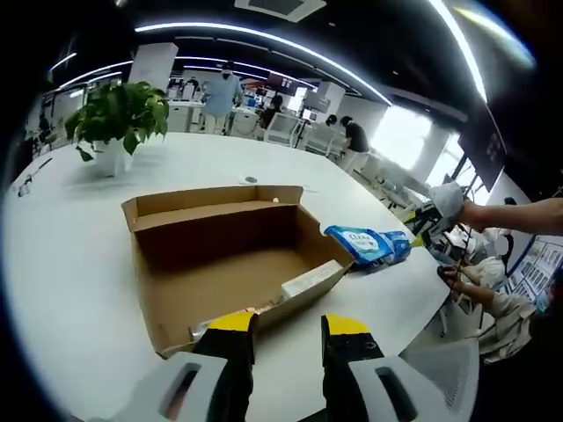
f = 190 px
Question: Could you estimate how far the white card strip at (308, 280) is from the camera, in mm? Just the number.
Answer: 247

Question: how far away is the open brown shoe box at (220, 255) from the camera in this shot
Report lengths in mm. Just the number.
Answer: 304

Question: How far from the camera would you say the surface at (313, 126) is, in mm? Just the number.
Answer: 2970

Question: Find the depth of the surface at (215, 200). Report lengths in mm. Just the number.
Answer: 389

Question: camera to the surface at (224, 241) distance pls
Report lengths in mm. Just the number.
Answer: 291

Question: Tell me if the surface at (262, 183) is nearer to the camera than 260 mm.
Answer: nope

